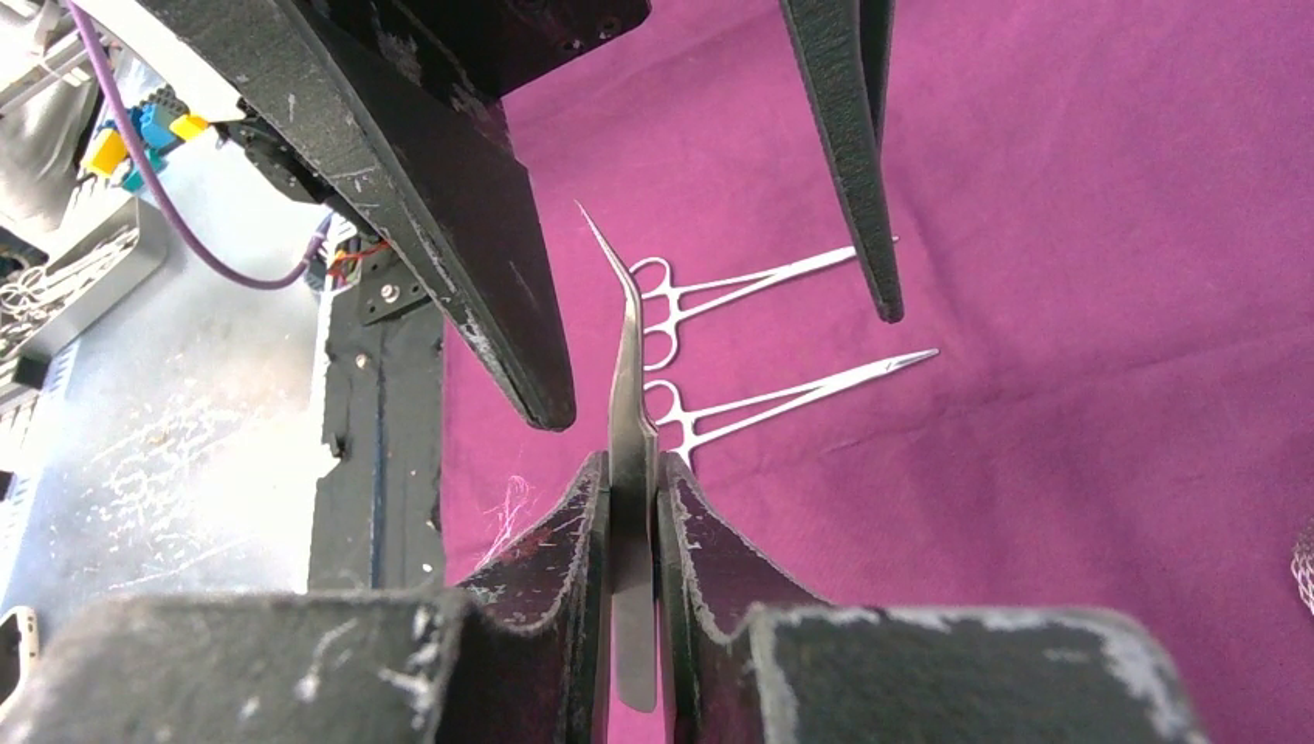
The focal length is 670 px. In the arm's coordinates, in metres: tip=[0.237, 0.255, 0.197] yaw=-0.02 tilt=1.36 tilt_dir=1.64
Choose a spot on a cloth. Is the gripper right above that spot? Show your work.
Cloth: at (1074, 465)
Spot straight below the gripper: (639, 468)
Error right in the picture ≈ 0.118 m
Error up in the picture ≈ 0.041 m
Picture right, in the arm's axes = (cos(yaw), sin(yaw)) = (cos(-0.02), sin(-0.02)) = (1.000, -0.020)
Picture up, in the arm's axes = (-sin(yaw), cos(yaw)) = (0.020, 1.000)
Move = error right × picture right + error up × picture up = 0.118 × (1.000, -0.020) + 0.041 × (0.020, 1.000) = (0.119, 0.039) m
New position = tip + move = (0.237, 0.255) + (0.119, 0.039) = (0.356, 0.294) m
Length of the move = √(0.119² + 0.039²) = 0.125 m
Lined up (within 0.02 m)? 0.125 ≥ 0.02, so no
